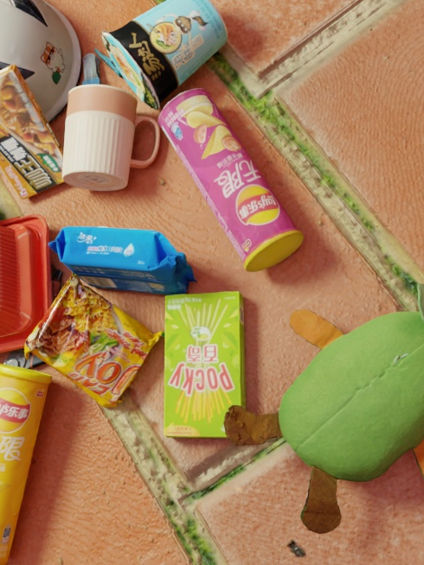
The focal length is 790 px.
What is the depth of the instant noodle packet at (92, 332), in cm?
88.0
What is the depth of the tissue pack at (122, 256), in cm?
88.7
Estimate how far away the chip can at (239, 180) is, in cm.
88.4
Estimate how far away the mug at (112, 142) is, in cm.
94.5
